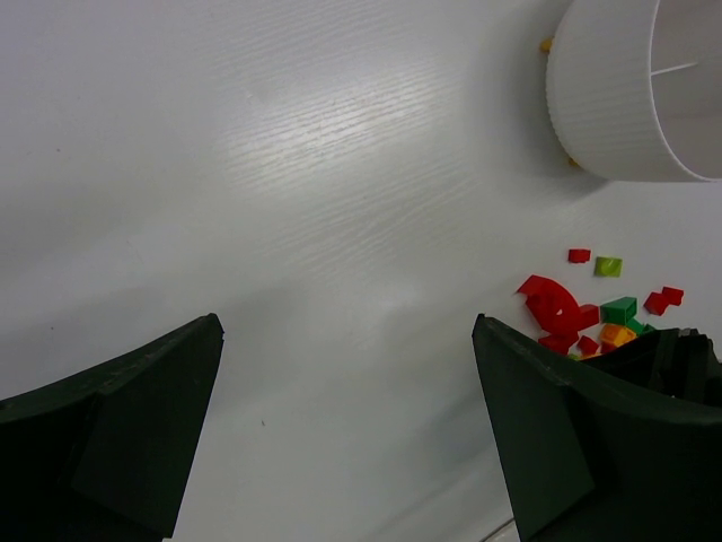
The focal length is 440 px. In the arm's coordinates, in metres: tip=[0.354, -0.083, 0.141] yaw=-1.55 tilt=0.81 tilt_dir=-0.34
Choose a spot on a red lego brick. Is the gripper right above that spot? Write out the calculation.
Red lego brick: pixel (672, 294)
Going straight down, the gripper lands at: (277, 276)
Offset right in the image ≈ 0.368 m
Offset up in the image ≈ -0.038 m
Image right, in the arm's axes = (cos(yaw), sin(yaw)) = (cos(-1.55), sin(-1.55)) = (0.021, -1.000)
Image up, in the arm's axes = (-sin(yaw), cos(yaw)) = (1.000, 0.021)
Move = offset right × image right + offset up × image up = 0.368 × (0.021, -1.000) + (-0.038) × (1.000, 0.021) = (-0.030, -0.369) m
Target = tip + move = (0.354, -0.083) + (-0.030, -0.369) = (0.324, -0.452) m
Distance to move = √((-0.030)² + (-0.369)²) = 0.370 m
Lined up (within 0.02 m)? 0.370 ≥ 0.02, so no
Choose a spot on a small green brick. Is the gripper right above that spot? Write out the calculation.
Small green brick: pixel (621, 311)
Going straight down, the gripper lands at: (277, 276)
Offset right in the image ≈ 0.291 m
Offset up in the image ≈ -0.045 m
Image right, in the arm's axes = (cos(yaw), sin(yaw)) = (cos(-1.55), sin(-1.55)) = (0.021, -1.000)
Image up, in the arm's axes = (-sin(yaw), cos(yaw)) = (1.000, 0.021)
Move = offset right × image right + offset up × image up = 0.291 × (0.021, -1.000) + (-0.045) × (1.000, 0.021) = (-0.039, -0.292) m
Target = tip + move = (0.354, -0.083) + (-0.039, -0.292) = (0.315, -0.375) m
Distance to move = √((-0.039)² + (-0.292)²) = 0.295 m
Lined up (within 0.02 m)? 0.295 ≥ 0.02, so no
